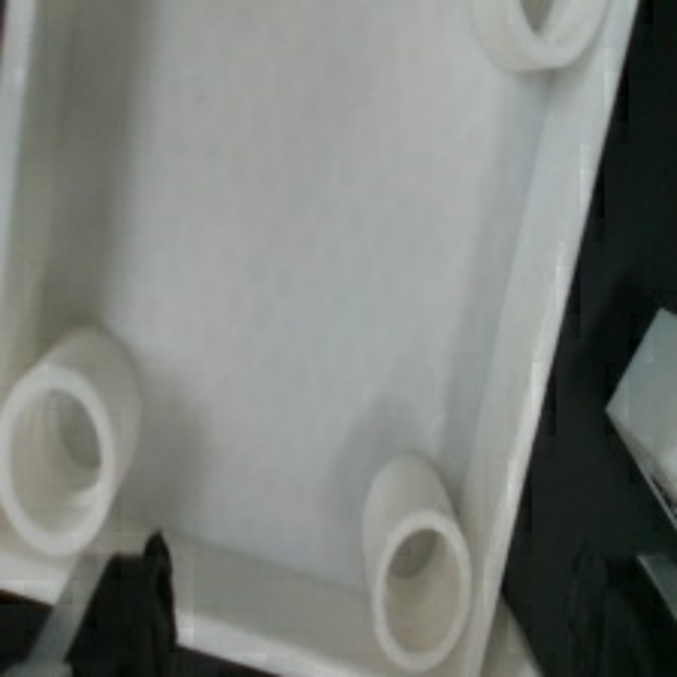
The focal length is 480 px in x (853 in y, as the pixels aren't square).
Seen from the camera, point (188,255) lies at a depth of 173 mm.
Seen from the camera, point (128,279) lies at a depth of 172 mm.
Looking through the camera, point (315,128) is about 171 mm away.
